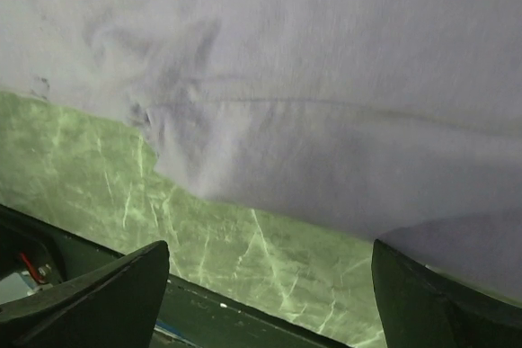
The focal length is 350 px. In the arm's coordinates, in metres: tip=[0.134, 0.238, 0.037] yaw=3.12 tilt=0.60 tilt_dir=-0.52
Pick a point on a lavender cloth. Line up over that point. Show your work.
Lavender cloth: pixel (393, 117)
Going straight down, the gripper lands at: (299, 220)
Offset right in the picture ≈ 0.035 m
Offset up in the picture ≈ 0.057 m
Picture right, in the arm's axes = (cos(yaw), sin(yaw)) = (cos(3.12), sin(3.12)) = (-1.000, 0.022)
Picture up, in the arm's axes = (-sin(yaw), cos(yaw)) = (-0.022, -1.000)
Move = offset right × picture right + offset up × picture up = 0.035 × (-1.000, 0.022) + 0.057 × (-0.022, -1.000) = (-0.036, -0.056) m
New position = tip + move = (0.134, 0.238) + (-0.036, -0.056) = (0.098, 0.182) m
Distance to move = √((-0.036)² + (-0.056)²) = 0.067 m
Already lined up (within 0.02 m)? 0.067 ≥ 0.02, so no
